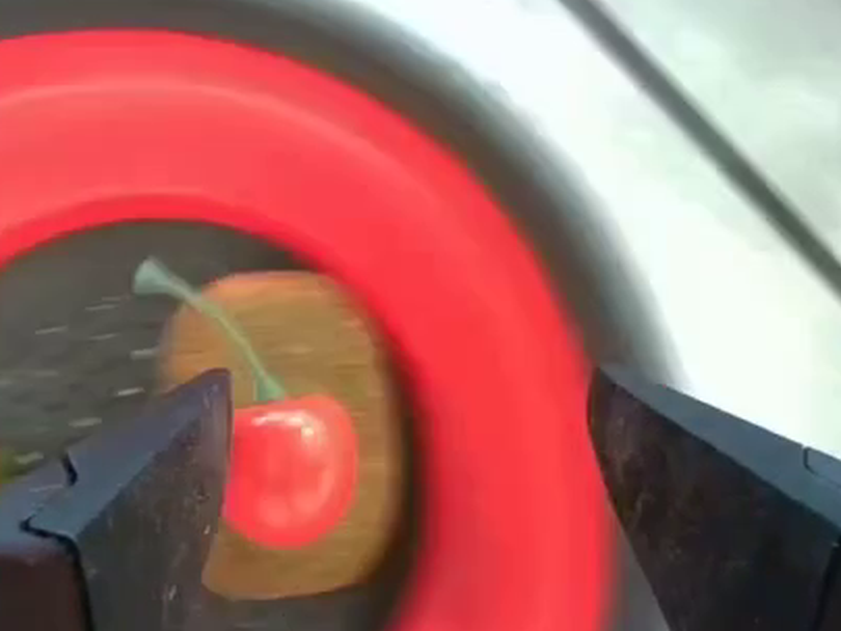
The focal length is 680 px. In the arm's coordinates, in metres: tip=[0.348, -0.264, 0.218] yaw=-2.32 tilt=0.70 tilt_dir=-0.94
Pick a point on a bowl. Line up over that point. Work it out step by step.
Bowl: at (511, 436)
Where the gripper would land: (384, 435)
Offset right in the image ≈ 0.030 m
Offset up in the image ≈ 0.000 m
Image right, in the arm's axes = (cos(yaw), sin(yaw)) = (cos(-2.32), sin(-2.32)) = (-0.681, -0.732)
Image up, in the arm's axes = (-sin(yaw), cos(yaw)) = (0.732, -0.681)
Move = offset right × image right + offset up × image up = 0.030 × (-0.681, -0.732) + 0.000 × (0.732, -0.681) = (-0.020, -0.022) m
New position = tip + move = (0.348, -0.264) + (-0.020, -0.022) = (0.328, -0.286) m
Distance to move = √((-0.020)² + (-0.022)²) = 0.030 m
Lined up before moving (within 0.02 m)? 0.030 ≥ 0.02, so no
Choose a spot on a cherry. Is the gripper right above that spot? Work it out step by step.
Cherry: at (285, 463)
Where the gripper would land: (384, 435)
Offset right in the image ≈ -0.021 m
Offset up in the image ≈ -0.007 m
Image right, in the arm's axes = (cos(yaw), sin(yaw)) = (cos(-2.32), sin(-2.32)) = (-0.681, -0.732)
Image up, in the arm's axes = (-sin(yaw), cos(yaw)) = (0.732, -0.681)
Move = offset right × image right + offset up × image up = -0.021 × (-0.681, -0.732) + (-0.007) × (0.732, -0.681) = (0.009, 0.020) m
New position = tip + move = (0.348, -0.264) + (0.009, 0.020) = (0.357, -0.244) m
Distance to move = √(0.009² + 0.020²) = 0.022 m
Lined up (within 0.02 m)? 0.022 ≥ 0.02, so no
